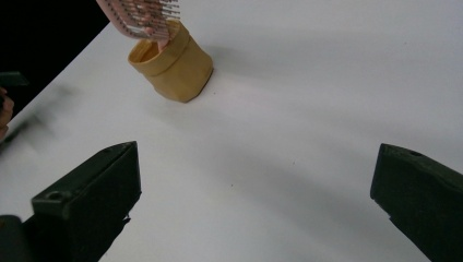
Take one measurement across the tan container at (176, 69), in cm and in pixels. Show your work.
Real size ~ 7.3 cm
Edges: (151, 82), (196, 43)
Size in the image = sqrt((196 - 151)**2 + (82 - 43)**2) = 60 px
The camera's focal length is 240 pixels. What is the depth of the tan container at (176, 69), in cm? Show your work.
Depth = focal length * real size / size in the image = 240 * 7.3 / 60 = 29.2 cm
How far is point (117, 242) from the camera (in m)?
0.245
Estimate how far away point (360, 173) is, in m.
0.186
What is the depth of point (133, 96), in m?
0.373
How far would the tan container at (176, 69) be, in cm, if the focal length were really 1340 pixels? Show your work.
Depth = focal length * real size / size in the image = 1340 * 7.3 / 60 = 163.0 cm
